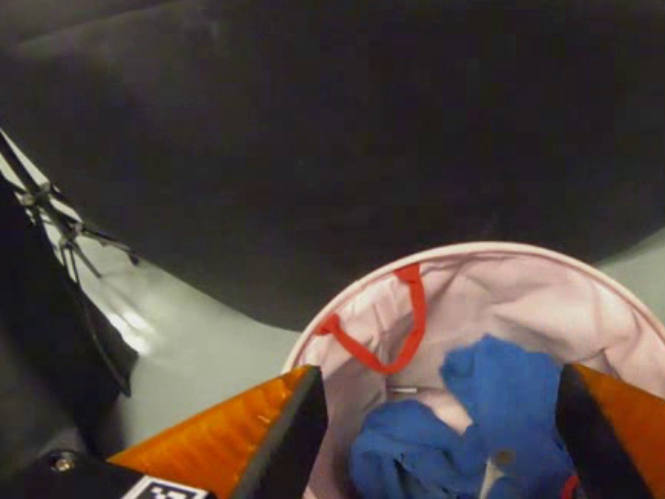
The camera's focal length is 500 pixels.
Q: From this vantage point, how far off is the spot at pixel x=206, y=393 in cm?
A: 93.3 cm
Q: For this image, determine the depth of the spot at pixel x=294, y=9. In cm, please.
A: 42.2 cm
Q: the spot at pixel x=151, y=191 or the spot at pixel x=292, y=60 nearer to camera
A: the spot at pixel x=292, y=60
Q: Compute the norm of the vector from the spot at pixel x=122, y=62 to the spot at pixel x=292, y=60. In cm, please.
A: 18.9 cm
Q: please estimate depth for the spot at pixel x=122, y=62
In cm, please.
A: 45.8 cm
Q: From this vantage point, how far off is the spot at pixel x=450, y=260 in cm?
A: 49.2 cm
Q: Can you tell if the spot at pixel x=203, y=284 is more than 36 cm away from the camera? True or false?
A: true
